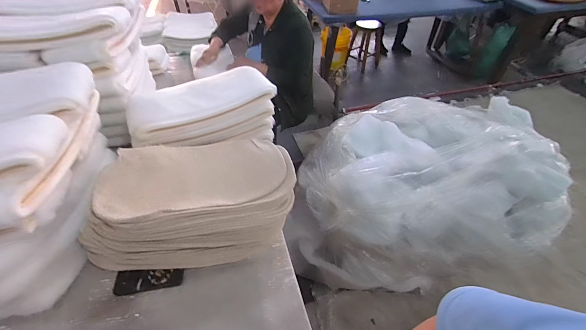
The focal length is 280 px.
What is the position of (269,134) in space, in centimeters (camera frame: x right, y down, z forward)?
(-8.7, -11.4, 102.5)

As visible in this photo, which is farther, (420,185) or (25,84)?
(420,185)

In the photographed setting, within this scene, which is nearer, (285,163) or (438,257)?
(285,163)

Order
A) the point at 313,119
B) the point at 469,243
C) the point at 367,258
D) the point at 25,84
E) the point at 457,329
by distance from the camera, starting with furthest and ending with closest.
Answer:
the point at 313,119 > the point at 367,258 > the point at 469,243 > the point at 25,84 > the point at 457,329

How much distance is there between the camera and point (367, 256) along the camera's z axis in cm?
121.0

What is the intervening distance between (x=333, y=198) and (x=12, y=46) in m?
1.138

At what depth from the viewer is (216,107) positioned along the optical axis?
92.0 cm

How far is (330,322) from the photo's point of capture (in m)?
1.325

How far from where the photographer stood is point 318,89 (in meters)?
2.181

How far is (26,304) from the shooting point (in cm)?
62.0

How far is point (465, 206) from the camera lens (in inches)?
43.62

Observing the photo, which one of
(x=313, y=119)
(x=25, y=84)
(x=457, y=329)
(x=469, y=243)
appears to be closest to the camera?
(x=457, y=329)

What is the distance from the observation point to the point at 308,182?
1335 millimetres

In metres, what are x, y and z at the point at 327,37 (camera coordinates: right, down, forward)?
(0.301, -1.124, 2.444)

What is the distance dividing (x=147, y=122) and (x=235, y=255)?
46.8 centimetres

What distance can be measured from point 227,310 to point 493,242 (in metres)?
1.002

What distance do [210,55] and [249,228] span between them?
1.093 meters

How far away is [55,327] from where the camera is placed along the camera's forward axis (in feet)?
2.051

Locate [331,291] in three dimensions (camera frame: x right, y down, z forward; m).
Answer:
(0.191, 0.633, 1.386)

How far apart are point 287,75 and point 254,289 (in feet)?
3.961

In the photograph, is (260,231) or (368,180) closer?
(260,231)

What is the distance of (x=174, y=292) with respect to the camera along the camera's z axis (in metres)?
0.697

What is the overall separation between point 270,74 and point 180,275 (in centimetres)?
119.6
